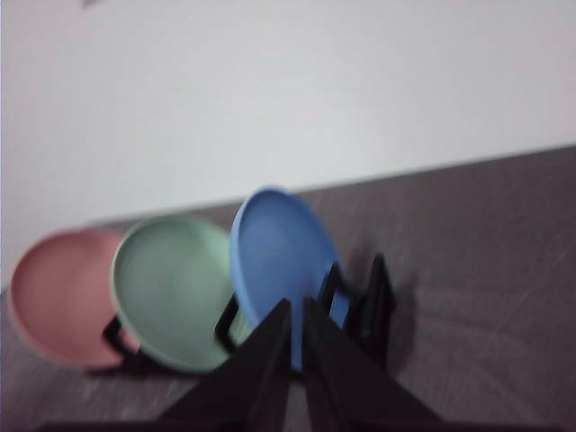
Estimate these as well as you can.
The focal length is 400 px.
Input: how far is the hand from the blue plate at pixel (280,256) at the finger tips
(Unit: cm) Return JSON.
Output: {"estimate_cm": 32.3}
